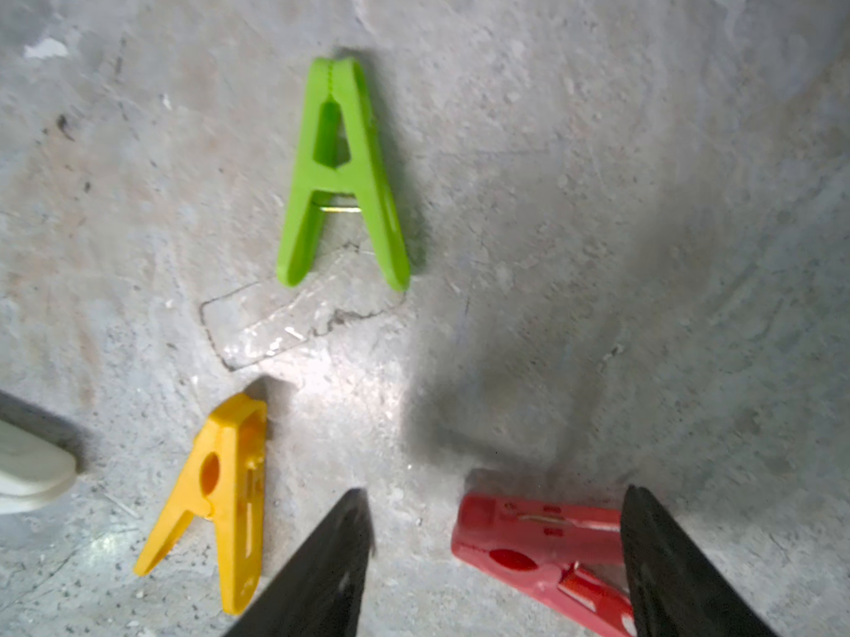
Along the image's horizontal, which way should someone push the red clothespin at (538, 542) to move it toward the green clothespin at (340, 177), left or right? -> left
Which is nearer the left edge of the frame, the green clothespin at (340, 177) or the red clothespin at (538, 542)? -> the green clothespin
